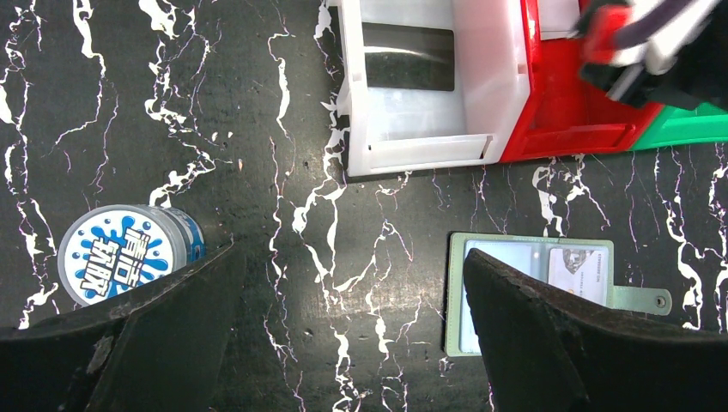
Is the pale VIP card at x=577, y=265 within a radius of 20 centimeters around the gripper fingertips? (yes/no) no
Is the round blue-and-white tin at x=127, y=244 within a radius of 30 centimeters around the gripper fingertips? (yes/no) yes
